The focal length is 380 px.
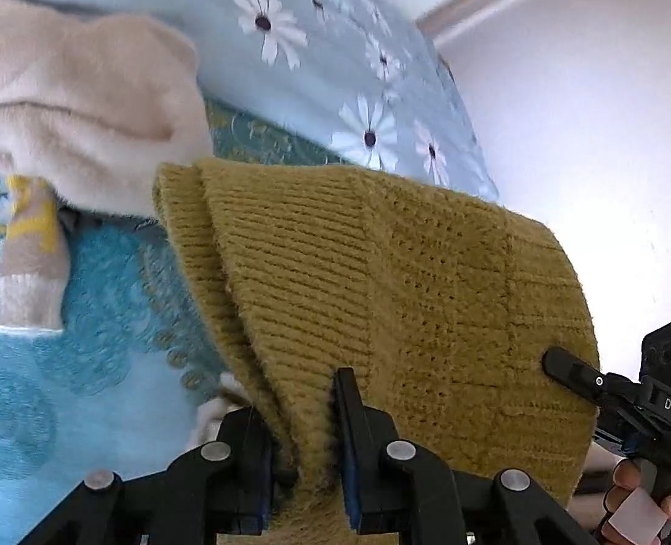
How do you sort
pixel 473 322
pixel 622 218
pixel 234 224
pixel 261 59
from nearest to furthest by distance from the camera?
pixel 234 224
pixel 473 322
pixel 261 59
pixel 622 218

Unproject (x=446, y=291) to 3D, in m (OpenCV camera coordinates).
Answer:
(0.051, 0.008, 0.168)

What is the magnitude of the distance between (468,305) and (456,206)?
0.048m

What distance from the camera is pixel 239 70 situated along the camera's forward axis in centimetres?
50.0

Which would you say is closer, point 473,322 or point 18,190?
point 473,322

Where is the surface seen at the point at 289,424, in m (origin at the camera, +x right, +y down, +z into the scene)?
(-0.012, 0.041, 0.095)

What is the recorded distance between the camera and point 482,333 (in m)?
0.173

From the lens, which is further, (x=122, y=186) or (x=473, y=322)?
(x=122, y=186)

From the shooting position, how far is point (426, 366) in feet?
0.517

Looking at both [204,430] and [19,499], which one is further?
[204,430]

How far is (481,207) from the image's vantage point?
184mm

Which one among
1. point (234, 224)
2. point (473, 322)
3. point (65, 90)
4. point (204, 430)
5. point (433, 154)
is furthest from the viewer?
point (433, 154)

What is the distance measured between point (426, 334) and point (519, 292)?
0.213ft

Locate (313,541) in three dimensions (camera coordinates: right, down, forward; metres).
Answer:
(-0.005, 0.087, 0.100)

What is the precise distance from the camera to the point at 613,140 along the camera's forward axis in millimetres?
1660

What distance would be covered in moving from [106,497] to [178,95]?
1.112ft

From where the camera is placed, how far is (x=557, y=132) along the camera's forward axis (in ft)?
6.285

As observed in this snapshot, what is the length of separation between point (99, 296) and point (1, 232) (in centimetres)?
12.6

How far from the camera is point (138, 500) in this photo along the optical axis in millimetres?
61

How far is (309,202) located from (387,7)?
1352mm

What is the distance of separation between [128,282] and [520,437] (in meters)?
0.362

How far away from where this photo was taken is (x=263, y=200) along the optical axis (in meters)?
0.131

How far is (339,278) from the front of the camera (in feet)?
0.439
